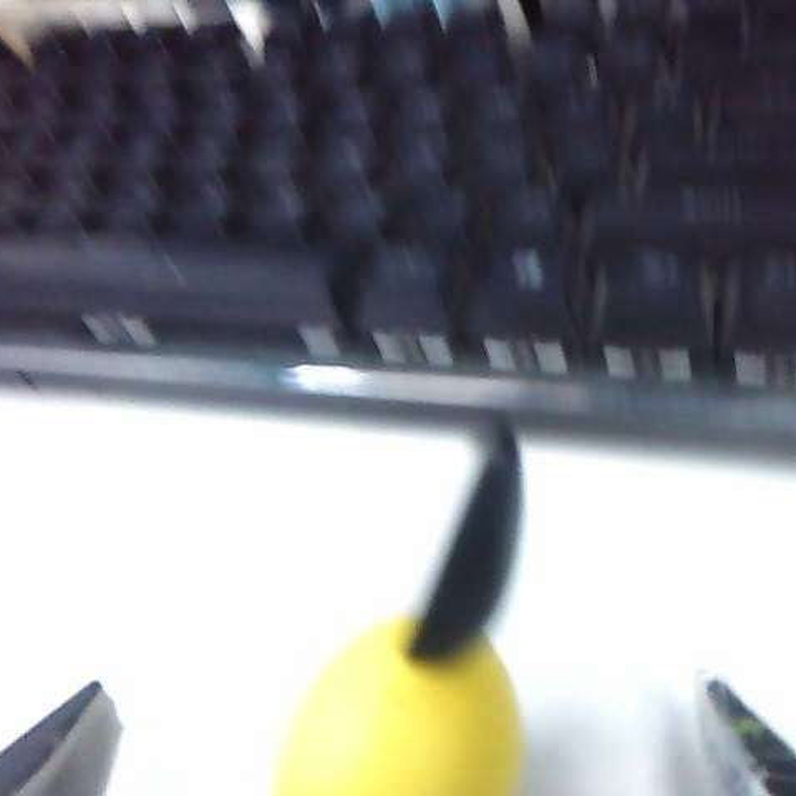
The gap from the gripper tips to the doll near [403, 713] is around 1.8 cm.
